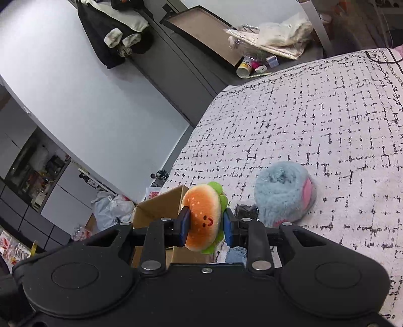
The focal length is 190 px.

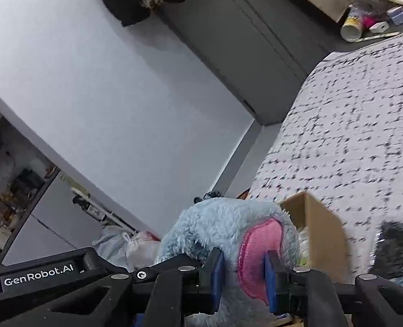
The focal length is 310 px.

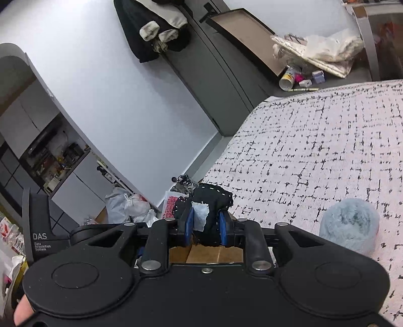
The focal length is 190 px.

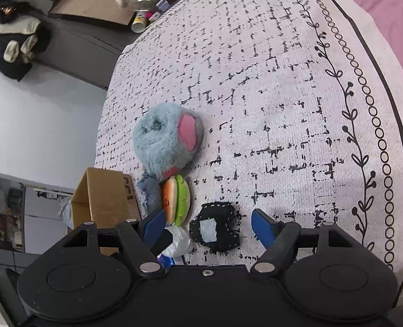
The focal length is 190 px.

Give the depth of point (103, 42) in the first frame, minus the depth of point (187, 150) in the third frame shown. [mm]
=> -597 mm.
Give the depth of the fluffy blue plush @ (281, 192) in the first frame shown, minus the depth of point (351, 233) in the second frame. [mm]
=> -122 mm.
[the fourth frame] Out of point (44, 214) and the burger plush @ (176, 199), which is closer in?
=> The burger plush @ (176, 199).
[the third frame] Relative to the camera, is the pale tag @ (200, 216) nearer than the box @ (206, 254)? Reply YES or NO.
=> YES.
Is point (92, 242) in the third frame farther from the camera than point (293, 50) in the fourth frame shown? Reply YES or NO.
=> NO.
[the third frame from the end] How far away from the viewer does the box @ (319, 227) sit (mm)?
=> About 293 mm.
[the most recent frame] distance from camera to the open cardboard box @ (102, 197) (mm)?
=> About 288 mm.
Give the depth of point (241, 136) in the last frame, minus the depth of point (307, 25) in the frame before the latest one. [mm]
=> -433 mm.
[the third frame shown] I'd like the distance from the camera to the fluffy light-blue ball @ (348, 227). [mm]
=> About 149 mm.
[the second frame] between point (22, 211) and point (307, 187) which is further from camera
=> Point (22, 211).
